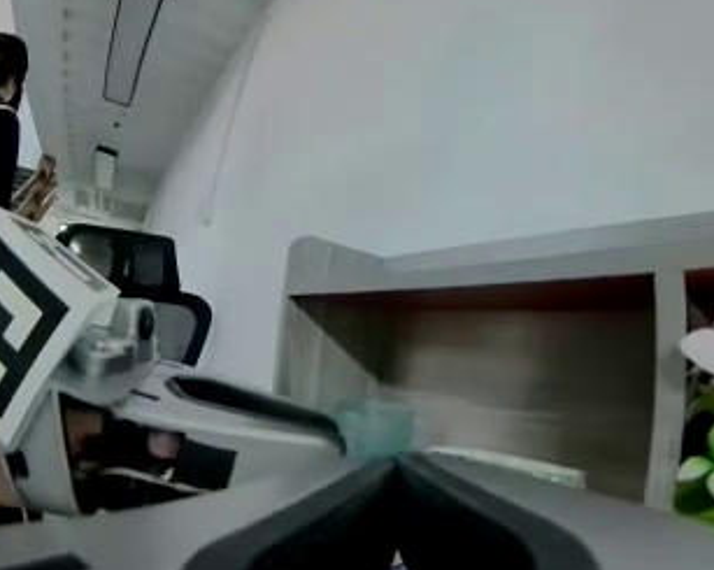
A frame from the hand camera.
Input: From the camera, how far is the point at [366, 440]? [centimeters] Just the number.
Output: 31.3
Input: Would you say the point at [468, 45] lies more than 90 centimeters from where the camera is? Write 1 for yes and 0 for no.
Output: 0
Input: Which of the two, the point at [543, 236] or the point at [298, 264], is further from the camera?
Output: point at [298, 264]
